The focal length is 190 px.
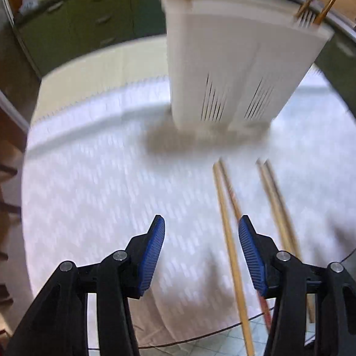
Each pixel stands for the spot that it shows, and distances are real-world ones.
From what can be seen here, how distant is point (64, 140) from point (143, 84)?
0.475ft

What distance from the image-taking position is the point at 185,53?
11.6 centimetres

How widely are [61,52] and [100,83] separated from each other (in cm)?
141.8

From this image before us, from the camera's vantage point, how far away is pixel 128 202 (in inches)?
7.99

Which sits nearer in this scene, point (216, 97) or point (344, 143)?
point (216, 97)

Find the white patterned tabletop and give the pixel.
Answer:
(96,188)

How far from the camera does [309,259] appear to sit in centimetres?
17.0

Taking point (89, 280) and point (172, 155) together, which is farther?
point (172, 155)

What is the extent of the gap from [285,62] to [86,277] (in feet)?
0.680

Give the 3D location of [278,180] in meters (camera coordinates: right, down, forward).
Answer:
(0.121, 0.004, 0.205)

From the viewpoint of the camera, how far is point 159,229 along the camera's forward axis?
0.113 meters

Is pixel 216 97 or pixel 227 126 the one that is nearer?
pixel 216 97

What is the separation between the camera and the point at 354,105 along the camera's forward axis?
467 mm

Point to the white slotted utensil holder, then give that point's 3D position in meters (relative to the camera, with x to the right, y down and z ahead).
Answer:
[233,65], at (0.043, -0.093, 0.130)

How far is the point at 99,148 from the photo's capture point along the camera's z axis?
227 millimetres

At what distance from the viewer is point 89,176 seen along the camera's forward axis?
0.705 feet

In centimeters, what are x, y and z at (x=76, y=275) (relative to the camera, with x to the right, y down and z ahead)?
(-4.7, 4.4, 6.8)

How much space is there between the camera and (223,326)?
0.499 ft

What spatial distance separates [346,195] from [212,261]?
220mm
